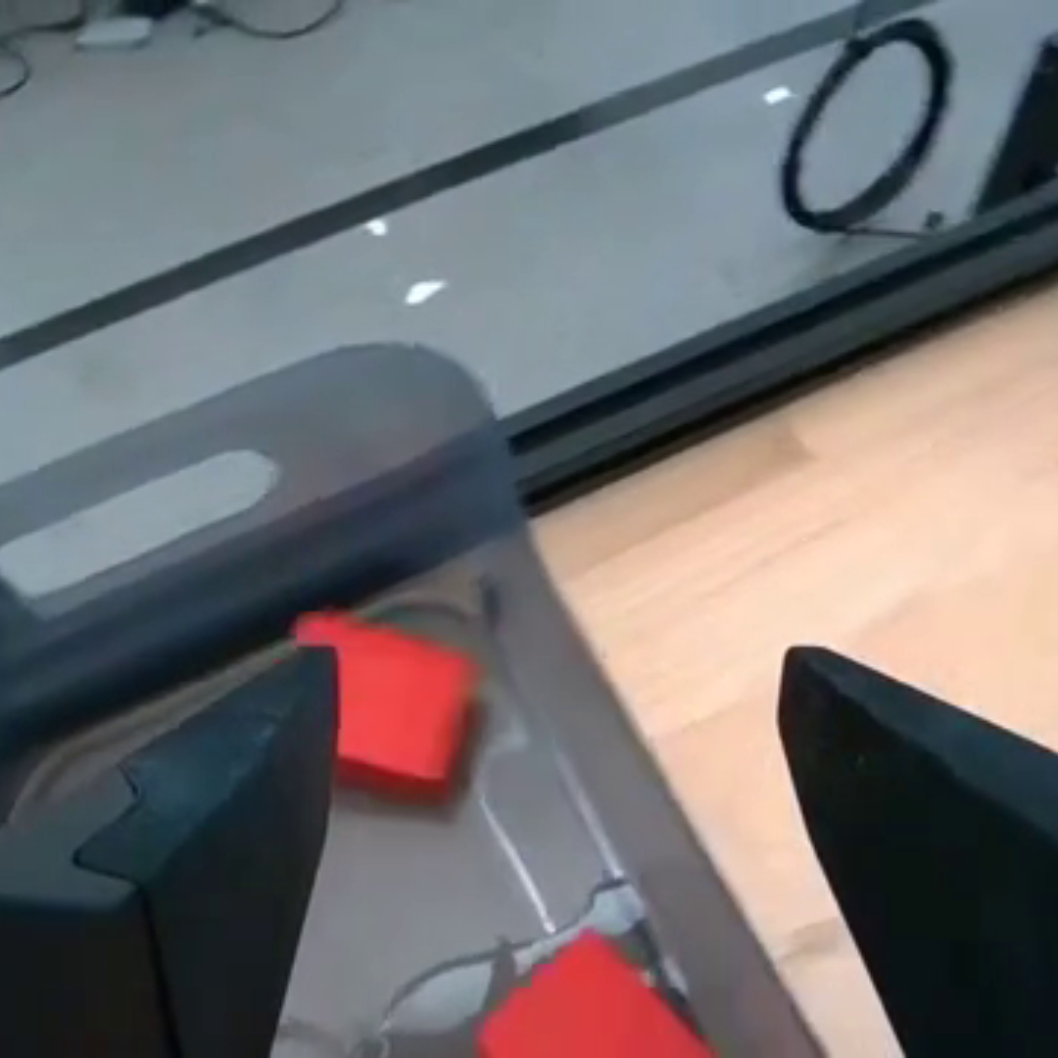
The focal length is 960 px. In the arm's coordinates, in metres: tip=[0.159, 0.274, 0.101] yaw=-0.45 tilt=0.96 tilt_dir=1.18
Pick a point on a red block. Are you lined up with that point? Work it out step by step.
Red block: at (407, 677)
Spot straight below the gripper: (561, 922)
Offset right in the image ~ -0.031 m
Offset up in the image ~ 0.046 m
Image right, in the arm's axes = (cos(yaw), sin(yaw)) = (cos(-0.45), sin(-0.45)) = (0.900, -0.435)
Image up, in the arm's axes = (-sin(yaw), cos(yaw)) = (0.435, 0.900)
Move = offset right * image right + offset up * image up = -0.031 * (0.900, -0.435) + 0.046 * (0.435, 0.900) = (-0.008, 0.055) m
Goal = tip + move = (0.159, 0.274) + (-0.008, 0.055) = (0.151, 0.329) m
Length of the move = sqrt((-0.008)**2 + 0.055**2) = 0.056 m
Lined up (within 0.02 m)? 0.056 >= 0.02, so no
